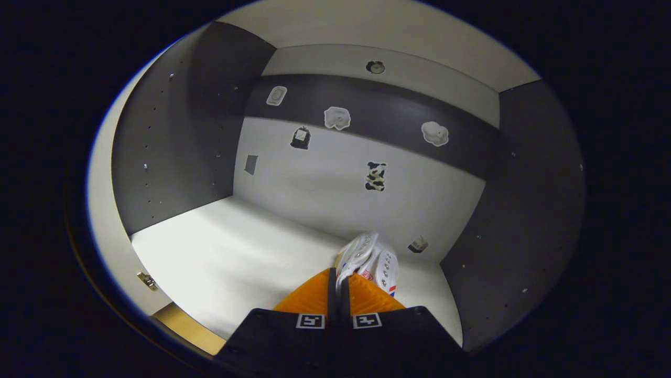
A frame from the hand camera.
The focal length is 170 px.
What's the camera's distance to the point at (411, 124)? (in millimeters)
About 227 millimetres from the camera.

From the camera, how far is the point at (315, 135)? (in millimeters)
About 267 millimetres from the camera.

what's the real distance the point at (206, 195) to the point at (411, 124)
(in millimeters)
Just about 408 millimetres.

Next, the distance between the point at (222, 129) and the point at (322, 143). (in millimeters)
~202 millimetres

